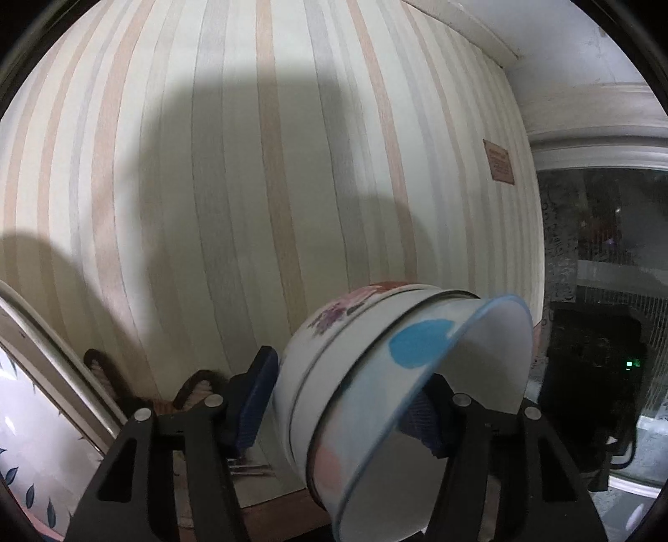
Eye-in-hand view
Please give distance of the spot at pixel (x=515, y=320) from the spot at pixel (x=338, y=329). Measure in mm. around 75 millimeters
Is the spot at pixel (x=231, y=250) more distant from the camera than 80 millimeters? yes
How far apart are the spot at pixel (x=258, y=83) and the spot at pixel (x=515, y=201) in real space, point to point? Measure in mm. around 324 millimeters
which one is more distant the spot at pixel (x=515, y=320) or the spot at pixel (x=515, y=201) the spot at pixel (x=515, y=201)
The spot at pixel (x=423, y=70) is how far from the camera? Measure in mm. around 171 millimeters
camera to the spot at pixel (x=258, y=83) distance pls
Measure in mm. around 111 millimeters
What's the spatial distance between the spot at pixel (x=425, y=299) and the spot at pixel (x=231, y=250)? Measure in mm. around 93 millimeters
